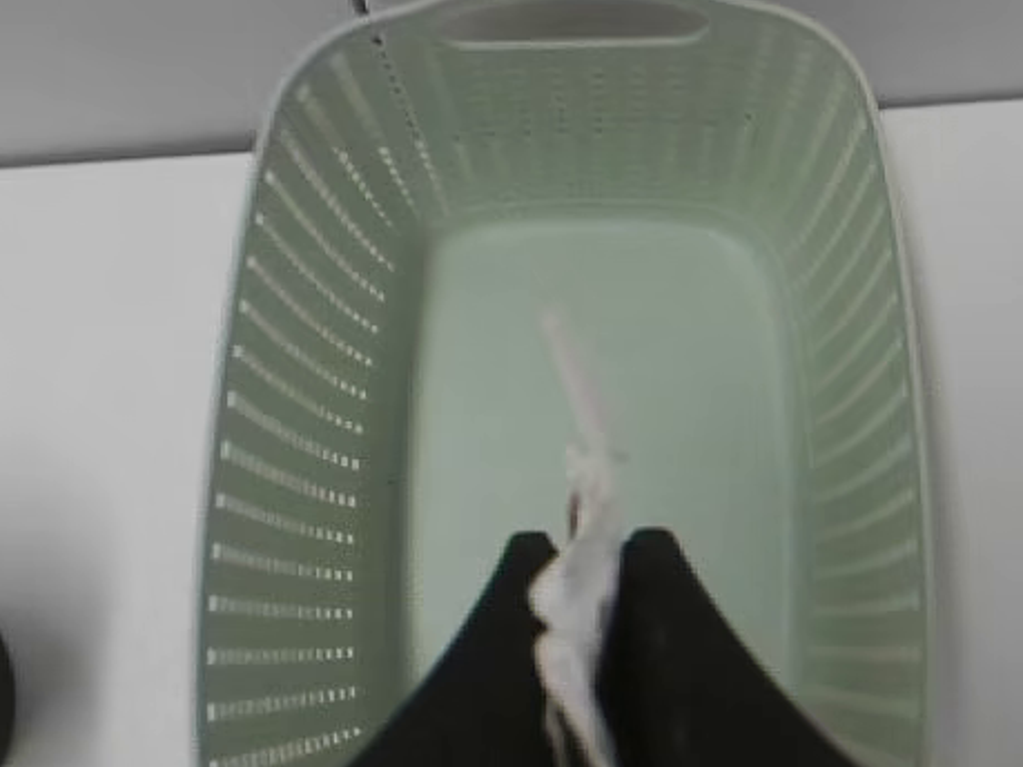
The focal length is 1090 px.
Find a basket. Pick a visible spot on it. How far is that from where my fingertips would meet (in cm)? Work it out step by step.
Where the fingertips would meet: at (596, 621), depth ≈ 12.1 cm
Basket: at (642, 154), depth ≈ 33.4 cm
Forward = object depth − fingertip depth = 33.4 − 12.1 = 21.3 cm
Right of the fingertips ≈ 1.2 cm
Down from the fingertips ≈ -9.8 cm
Straight-line distance = √(forward² + right² + down²) = √(21.3² + 1.2² + (-9.8)²) = 23.5 cm
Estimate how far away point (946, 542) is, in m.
0.315
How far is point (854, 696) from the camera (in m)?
0.263
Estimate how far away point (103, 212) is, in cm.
35.2
